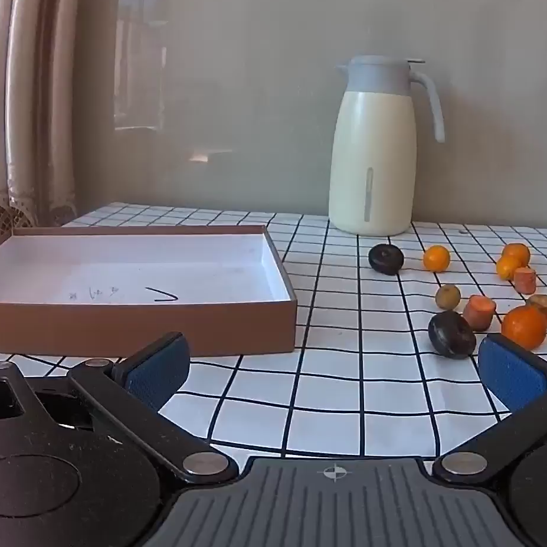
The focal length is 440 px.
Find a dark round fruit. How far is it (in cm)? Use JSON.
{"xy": [452, 337], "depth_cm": 33.9}
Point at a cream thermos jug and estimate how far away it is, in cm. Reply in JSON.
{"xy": [376, 140], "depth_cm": 63.3}
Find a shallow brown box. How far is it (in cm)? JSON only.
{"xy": [55, 290], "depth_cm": 39.7}
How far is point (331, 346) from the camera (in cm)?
36.3
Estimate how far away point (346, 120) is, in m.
0.65
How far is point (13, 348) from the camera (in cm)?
28.1
